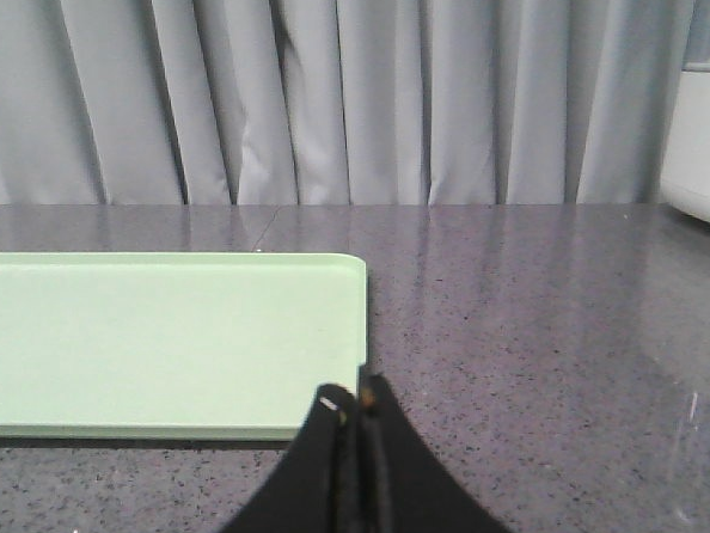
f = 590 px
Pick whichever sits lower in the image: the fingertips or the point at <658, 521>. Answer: The point at <658, 521>.
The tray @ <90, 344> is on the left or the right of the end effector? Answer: Left.
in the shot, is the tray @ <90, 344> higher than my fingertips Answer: Yes.
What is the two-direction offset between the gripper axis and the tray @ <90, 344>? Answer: Left by 0.167m, down by 0.111m.
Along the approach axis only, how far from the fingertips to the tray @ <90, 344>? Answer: 0.239m.
